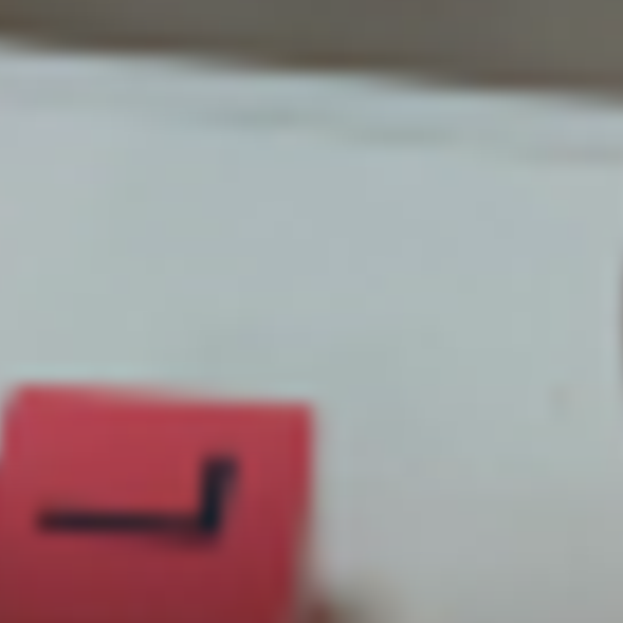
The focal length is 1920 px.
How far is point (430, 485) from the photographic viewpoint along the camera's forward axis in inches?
9.84

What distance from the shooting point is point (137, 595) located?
192 mm

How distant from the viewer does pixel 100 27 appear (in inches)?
15.26

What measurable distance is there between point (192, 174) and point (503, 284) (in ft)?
0.174

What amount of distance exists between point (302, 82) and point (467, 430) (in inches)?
3.21

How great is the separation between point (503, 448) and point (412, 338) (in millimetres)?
24

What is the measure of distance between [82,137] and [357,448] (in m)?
0.080

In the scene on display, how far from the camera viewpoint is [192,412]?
211 mm

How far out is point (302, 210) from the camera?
29.1 centimetres

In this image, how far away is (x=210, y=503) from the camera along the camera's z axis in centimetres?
20.1

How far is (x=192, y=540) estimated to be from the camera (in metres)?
0.197

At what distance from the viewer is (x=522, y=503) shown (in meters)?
0.248

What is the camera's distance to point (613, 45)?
0.364 m

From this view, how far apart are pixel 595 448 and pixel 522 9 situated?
0.433 feet

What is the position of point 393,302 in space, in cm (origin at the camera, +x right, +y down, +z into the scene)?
(1.2, -0.1, 27.5)

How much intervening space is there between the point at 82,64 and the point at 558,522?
0.123 m

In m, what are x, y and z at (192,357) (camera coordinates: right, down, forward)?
(-0.017, 0.006, 0.267)

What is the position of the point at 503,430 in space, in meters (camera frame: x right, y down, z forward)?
(0.026, 0.016, 0.257)
